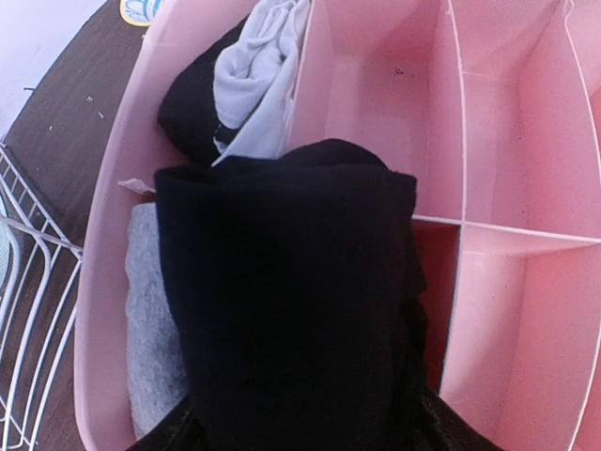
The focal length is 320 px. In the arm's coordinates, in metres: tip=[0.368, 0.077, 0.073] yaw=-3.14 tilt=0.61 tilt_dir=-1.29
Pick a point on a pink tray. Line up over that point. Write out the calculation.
Pink tray: at (474, 96)
Going straight down, the gripper lands at: (309, 394)
Gap right in the picture ≈ 0.090 m
Gap up in the picture ≈ 0.139 m
Picture right, in the arm's axes = (cos(yaw), sin(yaw)) = (cos(-3.14), sin(-3.14)) = (-1.000, -0.002)
Picture up, in the arm's axes = (-sin(yaw), cos(yaw)) = (0.002, -1.000)
Move = gap right × picture right + gap up × picture up = 0.090 × (-1.000, -0.002) + 0.139 × (0.002, -1.000) = (-0.090, -0.139) m
New position = tip + move = (0.368, 0.077) + (-0.090, -0.139) = (0.278, -0.062) m
Length of the move = √((-0.090)² + (-0.139)²) = 0.166 m
Lined up already (within 0.02 m)? 0.166 ≥ 0.02, so no
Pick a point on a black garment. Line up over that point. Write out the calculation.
Black garment: at (189, 119)
Going straight down, the gripper lands at: (309, 394)
Gap right in the picture ≈ -0.043 m
Gap up in the picture ≈ 0.096 m
Picture right, in the arm's axes = (cos(yaw), sin(yaw)) = (cos(-3.14), sin(-3.14)) = (-1.000, -0.002)
Picture up, in the arm's axes = (-sin(yaw), cos(yaw)) = (0.002, -1.000)
Move = gap right × picture right + gap up × picture up = -0.043 × (-1.000, -0.002) + 0.096 × (0.002, -1.000) = (0.043, -0.096) m
New position = tip + move = (0.368, 0.077) + (0.043, -0.096) = (0.411, -0.019) m
Length of the move = √(0.043² + (-0.096)²) = 0.105 m
Lined up already (within 0.02 m)? 0.105 ≥ 0.02, so no
